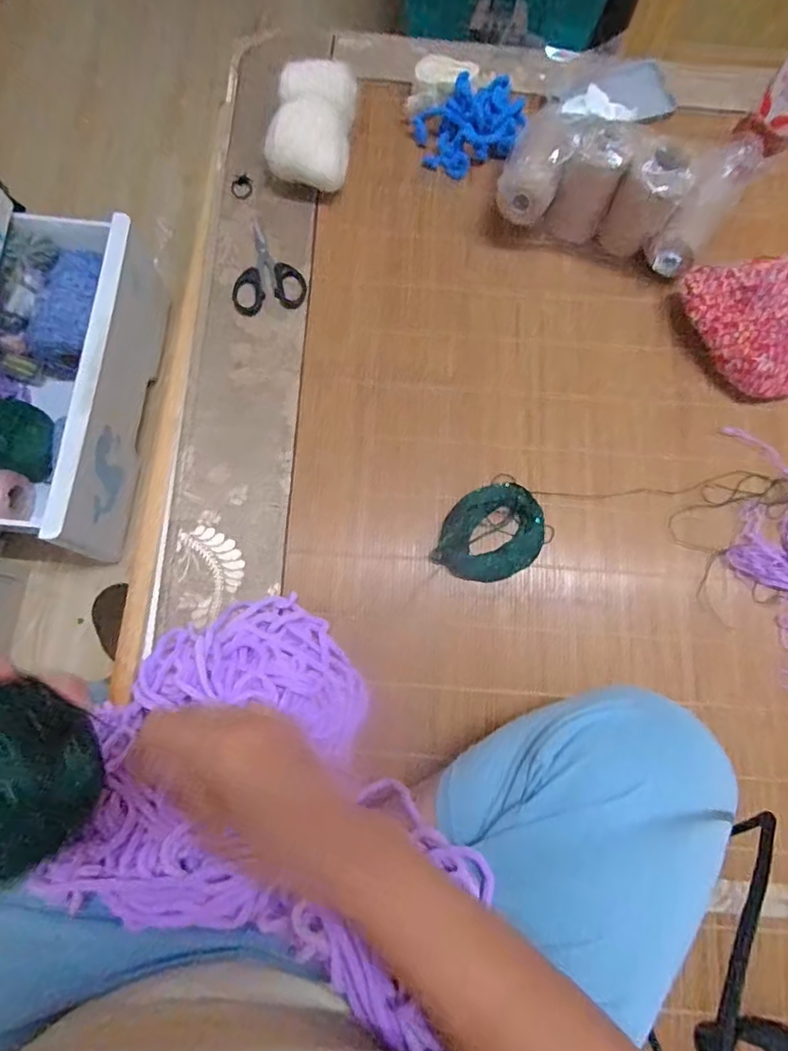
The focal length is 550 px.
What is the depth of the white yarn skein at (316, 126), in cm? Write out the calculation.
Edge pixels: (324, 59), (300, 185)
Actual size ≈ 13.8 cm
Size in the image = √((324 − 300)² + (185 − 59)²) = 128 px
Distance from the camera = focal length × actual size ÷ size in the image = 550 × 13.8 ÷ 128 = 59.3 cm
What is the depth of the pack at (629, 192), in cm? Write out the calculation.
Edge pixels: (498, 176), (731, 210)
Actual size ≈ 23.7 cm
Size in the image = √((731 − 498)² + (210 − 176)²) = 235 px
Distance from the camera = focal length × actual size ÷ size in the image = 550 × 23.7 ÷ 235 = 55.5 cm
